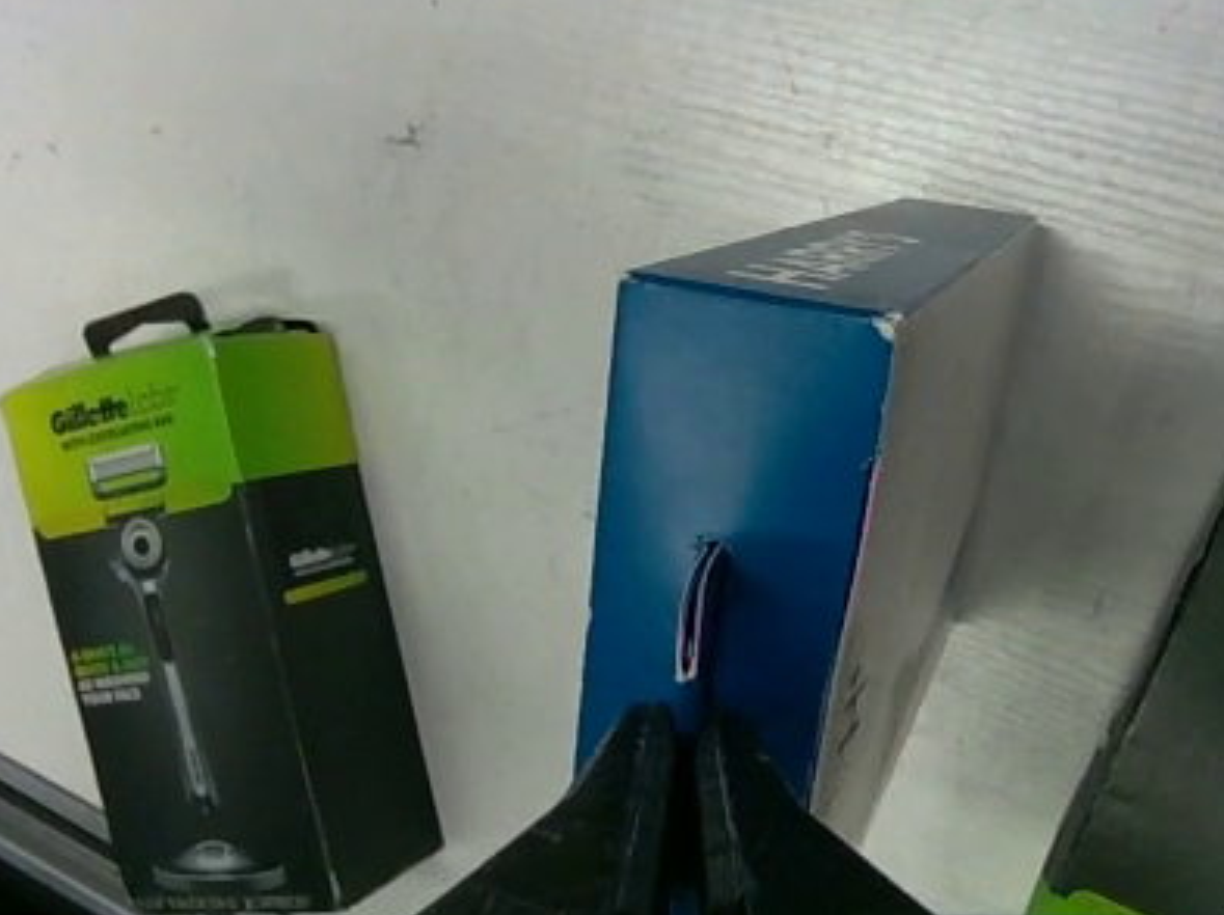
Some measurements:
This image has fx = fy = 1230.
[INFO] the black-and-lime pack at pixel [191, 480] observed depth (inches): 14.8
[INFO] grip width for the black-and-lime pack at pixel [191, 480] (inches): 4.3
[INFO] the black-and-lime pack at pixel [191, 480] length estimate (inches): 7.9
